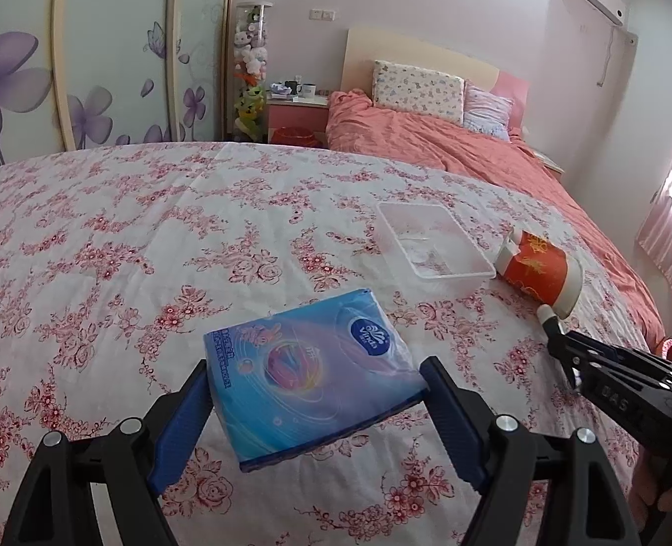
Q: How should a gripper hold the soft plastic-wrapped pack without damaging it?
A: Squeeze it gently from opposite sides so the wrapper doesn't tear and the contents aren't crushed.
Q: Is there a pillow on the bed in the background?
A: Yes, there are pillows on the bed near the headboard.
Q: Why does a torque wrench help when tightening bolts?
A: It lets you tighten a bolt to a set torque, so it is neither too loose nor overtightened.
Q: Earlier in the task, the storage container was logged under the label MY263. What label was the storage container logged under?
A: MY263
Q: Determine the distance from the flowered bedspread at pixel (123,257) to the cup at pixel (538,270). Use metres.
A: Approximately 0.34 m.
Q: whats closer to the camera the spot at pixel (283,502) or the spot at pixel (436,150)
A: The spot at pixel (283,502).
Q: How much farther from the viewer is the flowered bedspread at pixel (123,257) than the blue tissue pack at pixel (302,371), in metres?
A: Approximately 0.10 m.
Q: Could you estimate how far the cup at pixel (538,270) is from the camera, in metres?
A: Approximately 0.22 m.
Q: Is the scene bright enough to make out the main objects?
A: Yes, the room is lit well enough to see the main objects clearly, though fine detail looks a little soft.
